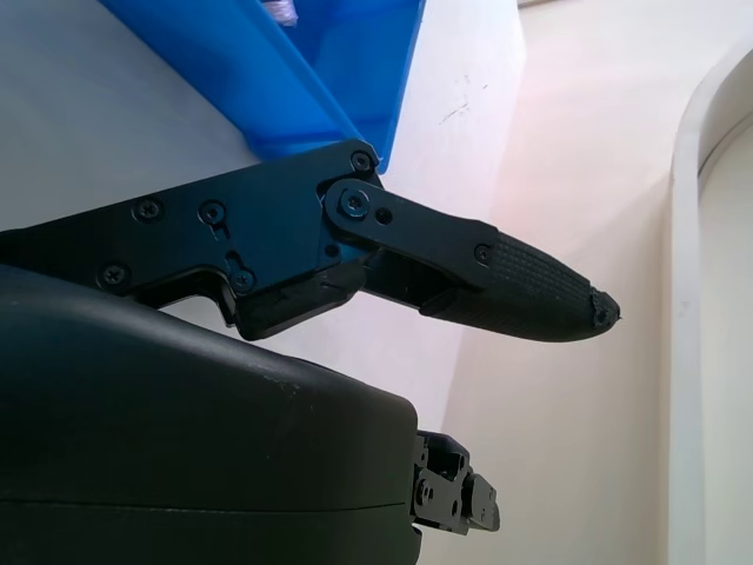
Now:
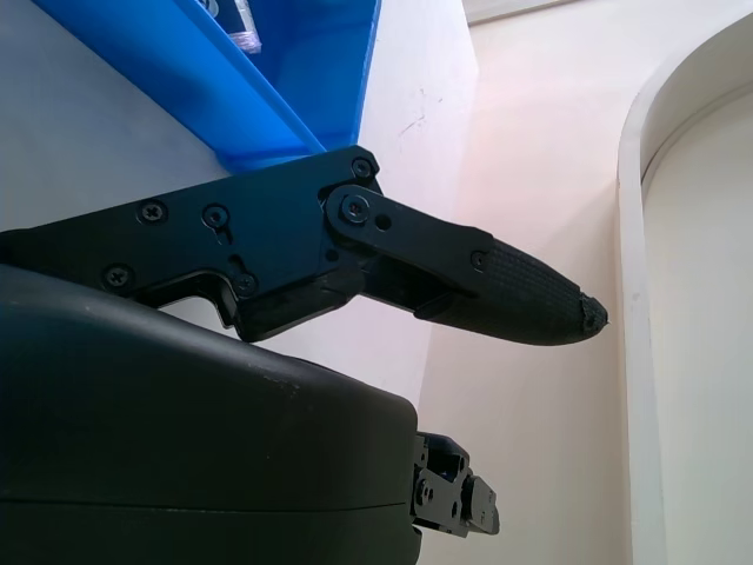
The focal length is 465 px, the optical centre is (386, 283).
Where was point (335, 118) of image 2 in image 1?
[374, 102]
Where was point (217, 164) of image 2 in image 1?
[245, 147]
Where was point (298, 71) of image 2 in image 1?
[337, 52]
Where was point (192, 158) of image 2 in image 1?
[224, 140]
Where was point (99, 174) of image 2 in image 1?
[129, 154]
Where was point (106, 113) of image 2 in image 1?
[138, 91]
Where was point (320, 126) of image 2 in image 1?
[357, 110]
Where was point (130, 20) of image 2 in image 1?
out of view
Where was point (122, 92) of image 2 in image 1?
[155, 70]
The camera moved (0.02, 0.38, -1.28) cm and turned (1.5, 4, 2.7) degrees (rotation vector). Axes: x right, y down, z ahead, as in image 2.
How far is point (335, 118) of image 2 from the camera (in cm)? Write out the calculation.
Match in image 1: (374, 102)
Lens distortion: small
Corrected for the turn = (374, 102) rotated by (-1.5, -4, -2.7) degrees = (333, 117)
Parallax in x = 333 - 335 = -2 px, too small to triangulate
Depth by eye ≈ 29.5 cm
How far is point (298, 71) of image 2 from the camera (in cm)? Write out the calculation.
Match in image 1: (337, 52)
Lens distortion: small
Corrected for the turn = (337, 52) rotated by (-1.5, -4, -2.7) degrees = (294, 68)
Parallax in x = 294 - 298 = -4 px, too small to triangulate
Depth by eye ≈ 32.4 cm
